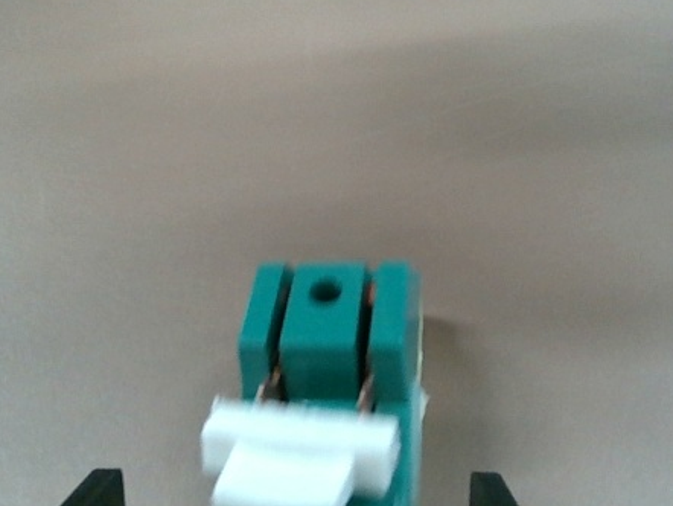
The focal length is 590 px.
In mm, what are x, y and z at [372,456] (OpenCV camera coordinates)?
(7, 40, 115)

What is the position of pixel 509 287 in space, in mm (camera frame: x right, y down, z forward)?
(60, 12, 206)

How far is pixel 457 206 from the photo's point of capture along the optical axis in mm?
239

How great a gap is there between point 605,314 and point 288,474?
0.418 feet

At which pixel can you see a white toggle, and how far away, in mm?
[296, 462], 116 mm

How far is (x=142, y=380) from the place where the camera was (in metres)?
0.200

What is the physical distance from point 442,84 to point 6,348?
0.233 m

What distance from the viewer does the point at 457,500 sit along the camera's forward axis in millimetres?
156

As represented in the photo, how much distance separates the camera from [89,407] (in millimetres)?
194

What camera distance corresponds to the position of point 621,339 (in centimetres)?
18.5

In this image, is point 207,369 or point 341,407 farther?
point 207,369

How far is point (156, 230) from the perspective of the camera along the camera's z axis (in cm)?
25.6

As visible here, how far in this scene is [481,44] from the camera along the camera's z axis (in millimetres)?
330

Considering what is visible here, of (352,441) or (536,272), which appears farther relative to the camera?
(536,272)

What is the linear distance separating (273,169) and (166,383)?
0.383ft

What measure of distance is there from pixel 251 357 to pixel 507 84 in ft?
0.707

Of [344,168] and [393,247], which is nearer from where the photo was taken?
[393,247]

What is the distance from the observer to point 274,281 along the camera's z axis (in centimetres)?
15.9
